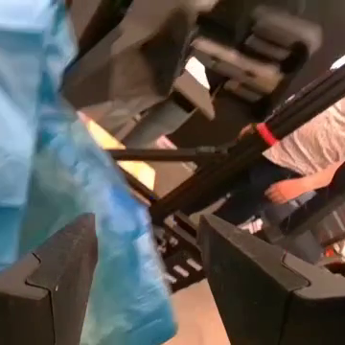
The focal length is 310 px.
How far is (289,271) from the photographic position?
7.0cm

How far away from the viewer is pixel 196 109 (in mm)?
983

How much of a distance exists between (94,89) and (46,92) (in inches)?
1.10

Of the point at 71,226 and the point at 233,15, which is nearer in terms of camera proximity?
the point at 71,226

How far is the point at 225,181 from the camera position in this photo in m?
0.614

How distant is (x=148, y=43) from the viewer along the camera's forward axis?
151mm

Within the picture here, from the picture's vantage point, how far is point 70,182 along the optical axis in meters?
0.117

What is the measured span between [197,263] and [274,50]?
688mm

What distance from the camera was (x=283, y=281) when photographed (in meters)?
0.066

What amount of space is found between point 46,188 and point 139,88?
0.076 m

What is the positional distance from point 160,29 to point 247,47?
48mm

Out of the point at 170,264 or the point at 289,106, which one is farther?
the point at 170,264

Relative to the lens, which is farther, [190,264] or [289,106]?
[190,264]

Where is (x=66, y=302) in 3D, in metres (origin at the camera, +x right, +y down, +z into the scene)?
(-0.024, 0.029, 0.066)

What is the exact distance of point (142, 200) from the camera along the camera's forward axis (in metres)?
0.720

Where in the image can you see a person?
(335, 134)

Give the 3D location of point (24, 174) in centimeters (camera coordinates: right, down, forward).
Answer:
(-5.1, 0.1, 10.0)

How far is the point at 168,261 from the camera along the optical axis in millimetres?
800
